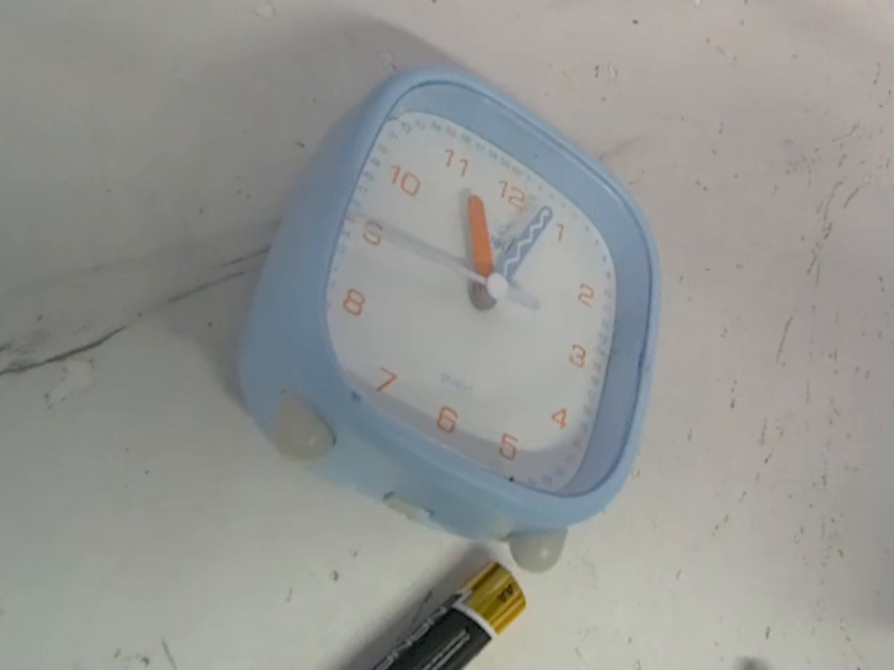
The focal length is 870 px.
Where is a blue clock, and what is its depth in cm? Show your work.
Position in the image: (449, 345)
Edge pixels: (387, 503), (550, 128)
Size in pixels = √((550 - 387)² + (503 - 128)²) = 409 px
True size ≈ 9.4 cm
Distance from the camera = focal length × true size / size in pixels = 870 × 9.4 / 409 = 20.0 cm
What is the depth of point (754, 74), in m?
0.323
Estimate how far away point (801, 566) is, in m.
0.281
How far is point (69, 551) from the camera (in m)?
0.178
